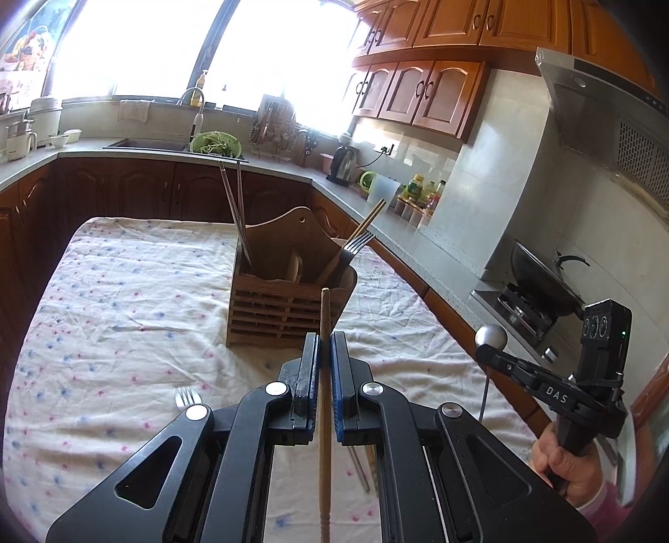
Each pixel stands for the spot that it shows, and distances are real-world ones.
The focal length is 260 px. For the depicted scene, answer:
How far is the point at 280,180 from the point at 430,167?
84.7 centimetres

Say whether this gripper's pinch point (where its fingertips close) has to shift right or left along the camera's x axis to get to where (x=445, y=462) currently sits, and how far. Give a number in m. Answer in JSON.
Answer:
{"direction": "right", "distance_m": 0.034}

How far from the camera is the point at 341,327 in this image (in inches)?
17.38

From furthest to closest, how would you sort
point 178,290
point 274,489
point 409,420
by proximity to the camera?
point 178,290 > point 274,489 > point 409,420

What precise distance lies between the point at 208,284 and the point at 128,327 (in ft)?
0.544

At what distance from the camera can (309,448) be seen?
9.29 inches

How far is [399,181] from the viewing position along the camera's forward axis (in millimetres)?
1519

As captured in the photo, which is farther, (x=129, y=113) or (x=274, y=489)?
(x=129, y=113)

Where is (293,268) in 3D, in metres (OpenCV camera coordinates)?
(-0.033, -0.006, 0.307)

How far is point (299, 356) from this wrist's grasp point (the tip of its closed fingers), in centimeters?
23.5

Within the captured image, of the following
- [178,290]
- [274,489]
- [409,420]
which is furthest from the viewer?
[178,290]

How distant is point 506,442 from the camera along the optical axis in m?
0.286

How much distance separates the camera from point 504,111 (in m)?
0.674

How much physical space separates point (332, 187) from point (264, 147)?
1.939ft

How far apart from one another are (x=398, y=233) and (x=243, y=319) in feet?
2.495

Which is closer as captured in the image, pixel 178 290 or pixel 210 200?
pixel 178 290

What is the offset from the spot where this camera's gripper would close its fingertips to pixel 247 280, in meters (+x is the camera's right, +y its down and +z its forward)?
(-0.082, -0.028, 0.146)

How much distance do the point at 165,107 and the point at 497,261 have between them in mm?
1986

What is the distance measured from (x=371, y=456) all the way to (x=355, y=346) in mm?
188

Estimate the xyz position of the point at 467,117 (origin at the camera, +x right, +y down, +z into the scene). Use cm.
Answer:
(59.7, -64.0, 78.9)

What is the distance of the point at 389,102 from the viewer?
3.906 feet

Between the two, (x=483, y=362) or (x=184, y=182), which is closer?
(x=483, y=362)

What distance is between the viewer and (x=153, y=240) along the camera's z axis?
17.87 inches

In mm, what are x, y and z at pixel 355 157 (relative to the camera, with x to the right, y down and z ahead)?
(199, -697, 1423)

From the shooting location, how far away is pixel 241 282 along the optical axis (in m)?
0.277

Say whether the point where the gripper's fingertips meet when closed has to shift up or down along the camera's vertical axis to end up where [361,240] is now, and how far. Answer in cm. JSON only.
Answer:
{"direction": "up", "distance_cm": 8.1}

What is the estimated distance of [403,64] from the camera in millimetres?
1058
